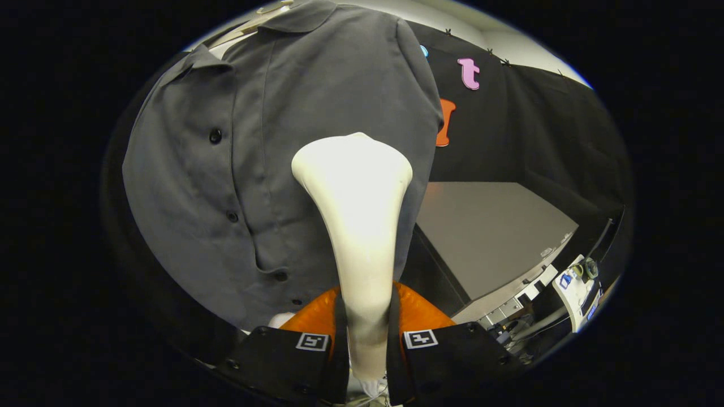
- is the surface at (326, 324) more distant from the lens than the surface at (237, 324)
- no
- How far does the camera sit from the grey table?
- 276 millimeters
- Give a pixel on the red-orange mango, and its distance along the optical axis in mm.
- red-orange mango not visible
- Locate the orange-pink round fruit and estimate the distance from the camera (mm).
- no orange-pink round fruit visible
- am i right that the cream-white garment steamer is further from camera than the surface at (436, 215)
- no
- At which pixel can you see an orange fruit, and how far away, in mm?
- no orange fruit in view
- The grey short-sleeved button shirt near (225, 169) or the surface at (350, 289): which one is nearer the camera?
- the surface at (350, 289)
- How far back from the lens is the surface at (314, 241)?
- 208 millimeters
